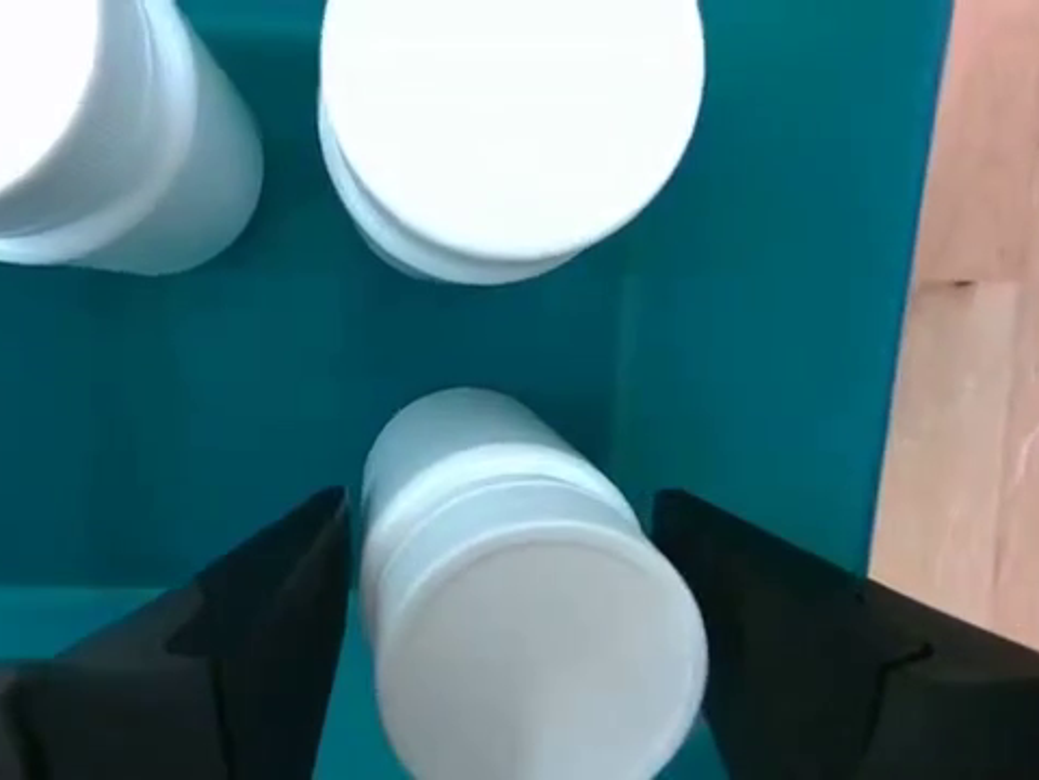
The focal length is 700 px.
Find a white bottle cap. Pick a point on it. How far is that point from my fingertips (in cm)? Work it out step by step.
Where the fingertips would meet: pixel (505, 519), depth ~ 11.0 cm
White bottle cap: pixel (514, 105), depth ~ 6.2 cm
Forward = object depth - fingertip depth = 6.2 - 11.0 = -4.8 cm
Right of the fingertips ~ -0.4 cm
Down from the fingertips ~ -4.5 cm
Total distance = sqrt(forward**2 + right**2 + down**2) = sqrt((-4.8)**2 + (-0.4)**2 + (-4.5)**2) = 6.6 cm
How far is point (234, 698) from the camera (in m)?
0.061
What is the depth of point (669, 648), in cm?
7.3
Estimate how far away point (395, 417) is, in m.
0.139
